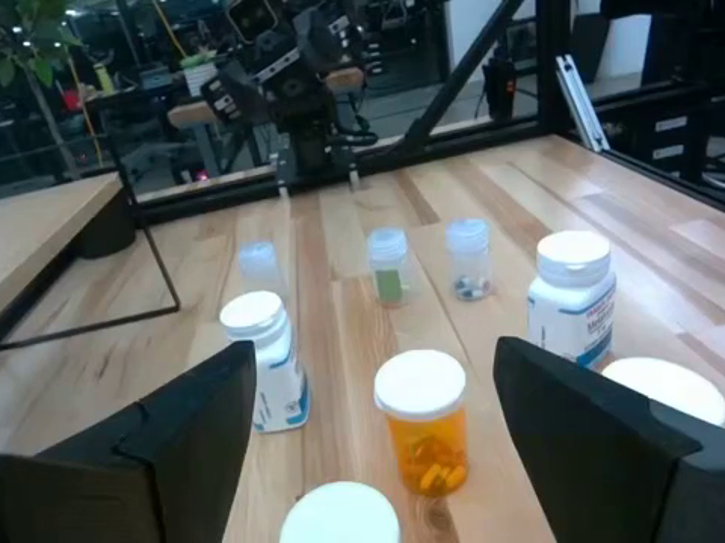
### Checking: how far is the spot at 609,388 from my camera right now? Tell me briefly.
Looks like 0.080 m.

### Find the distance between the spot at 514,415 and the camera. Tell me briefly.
I'd estimate 0.098 m.

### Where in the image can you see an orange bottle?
423,423

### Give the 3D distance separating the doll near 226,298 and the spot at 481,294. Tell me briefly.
The camera can't see the doll from here.

